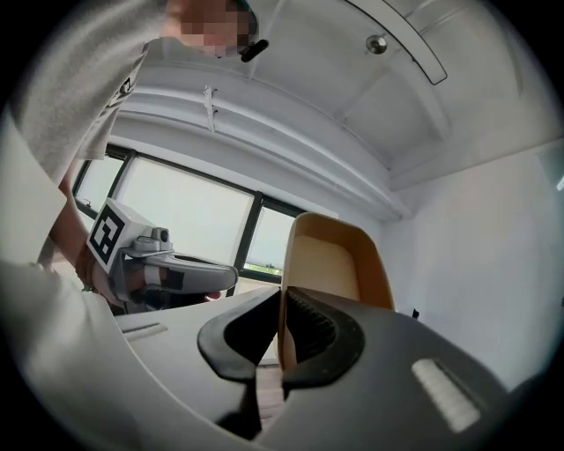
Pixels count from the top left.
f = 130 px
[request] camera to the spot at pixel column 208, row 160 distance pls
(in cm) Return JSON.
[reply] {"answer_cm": 103.6}
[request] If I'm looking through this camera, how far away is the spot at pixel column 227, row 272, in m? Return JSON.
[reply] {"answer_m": 0.138}
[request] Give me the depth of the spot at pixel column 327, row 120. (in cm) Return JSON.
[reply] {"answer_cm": 163.5}
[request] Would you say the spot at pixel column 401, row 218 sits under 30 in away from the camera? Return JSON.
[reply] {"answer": false}
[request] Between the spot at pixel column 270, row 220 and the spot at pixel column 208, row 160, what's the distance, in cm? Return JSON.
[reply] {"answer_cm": 97.5}
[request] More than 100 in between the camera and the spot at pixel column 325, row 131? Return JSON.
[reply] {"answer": false}
